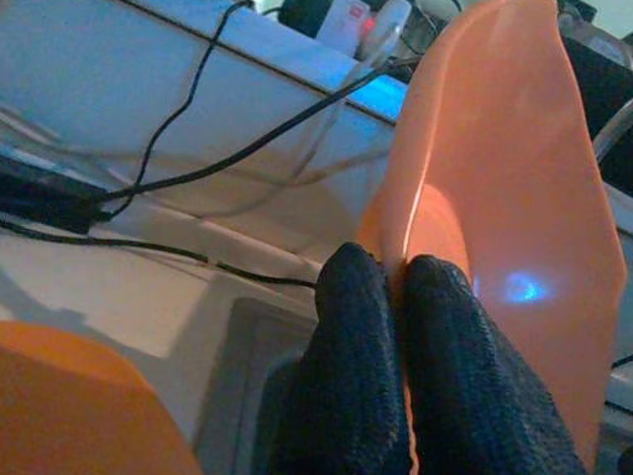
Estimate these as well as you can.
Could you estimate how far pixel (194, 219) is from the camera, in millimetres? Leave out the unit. 505
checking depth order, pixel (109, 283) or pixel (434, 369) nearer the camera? pixel (434, 369)
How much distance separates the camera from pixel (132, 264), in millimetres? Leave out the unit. 436
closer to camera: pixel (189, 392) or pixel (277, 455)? pixel (277, 455)
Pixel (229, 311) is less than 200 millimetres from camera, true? no
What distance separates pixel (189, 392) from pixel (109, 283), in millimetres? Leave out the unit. 132
